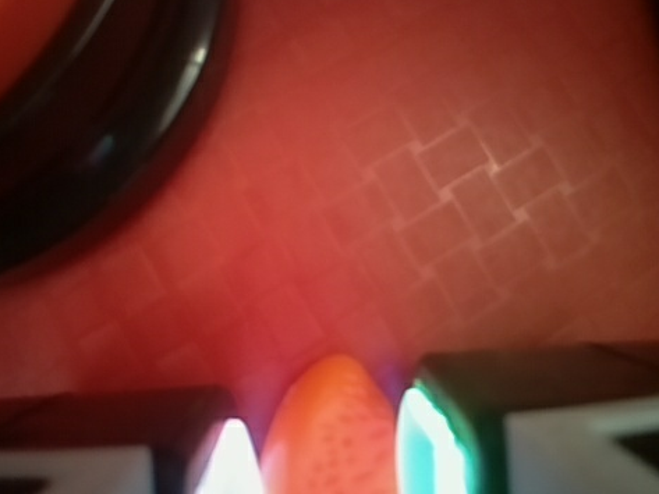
Operator: distance point 518,244 and point 77,336
(Unit: centimetres) Just the number.
Robot: 6.4
Operator: Find the depth of the spot located at 330,430. (Unit: centimetres) Just the number.
Robot: 5.8
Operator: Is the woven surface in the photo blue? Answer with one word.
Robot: No
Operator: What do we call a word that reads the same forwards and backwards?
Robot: A word that reads the same in both directions is called a palindrome.
Operator: how far away is point 191,113 from the camera in this shot
(Unit: centimetres) Just the number.
Robot: 6.6
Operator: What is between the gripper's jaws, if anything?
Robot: An orange, dimpled, rounded object
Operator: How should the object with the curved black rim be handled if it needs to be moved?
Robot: Grip it by its rim and lift it slowly, keeping it level in case there is something inside.
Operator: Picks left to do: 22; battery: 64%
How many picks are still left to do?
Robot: There are 22 picks left to do.
Operator: I want to know how far point 191,113 is from the spot located at 330,430. (Unit: centimetres) Just the number.
Robot: 4.8
